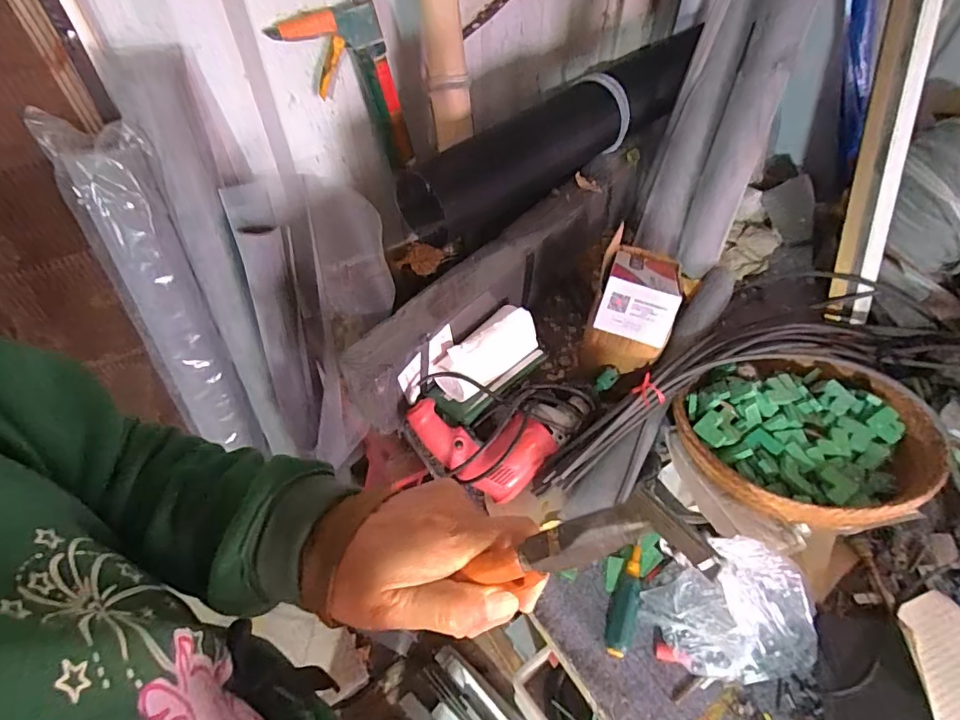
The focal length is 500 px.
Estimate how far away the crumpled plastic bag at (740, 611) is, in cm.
56.5
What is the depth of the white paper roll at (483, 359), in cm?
74.8
